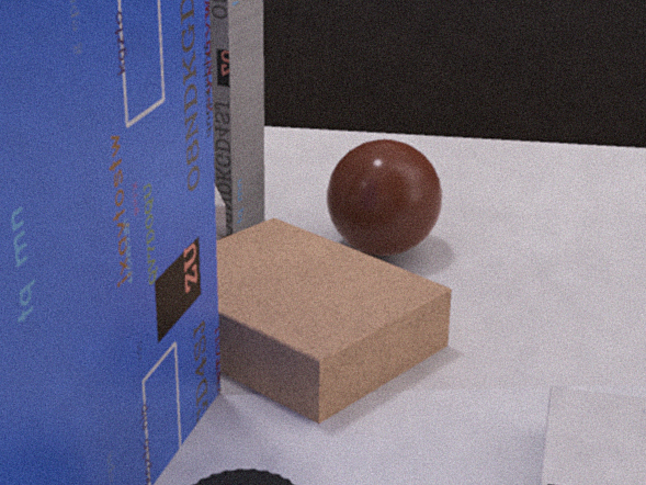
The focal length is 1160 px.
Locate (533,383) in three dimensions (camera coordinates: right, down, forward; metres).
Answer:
(0.100, 0.067, 0.548)

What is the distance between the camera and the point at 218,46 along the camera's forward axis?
0.630m

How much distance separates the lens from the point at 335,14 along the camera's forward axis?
2852 mm

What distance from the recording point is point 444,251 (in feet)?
2.225

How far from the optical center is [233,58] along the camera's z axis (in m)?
0.633

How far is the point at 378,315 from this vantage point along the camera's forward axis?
537 millimetres

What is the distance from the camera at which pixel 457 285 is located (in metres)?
0.639

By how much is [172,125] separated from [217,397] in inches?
5.81

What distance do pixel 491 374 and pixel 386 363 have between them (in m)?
0.054

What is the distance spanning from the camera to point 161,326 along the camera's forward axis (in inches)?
18.10

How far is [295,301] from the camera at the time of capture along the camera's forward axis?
54.9 centimetres

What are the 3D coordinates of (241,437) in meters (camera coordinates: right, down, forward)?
(-0.035, 0.085, 0.506)

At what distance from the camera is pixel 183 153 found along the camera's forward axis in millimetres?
457

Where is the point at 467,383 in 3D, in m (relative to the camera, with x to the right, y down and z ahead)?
(0.069, 0.067, 0.548)
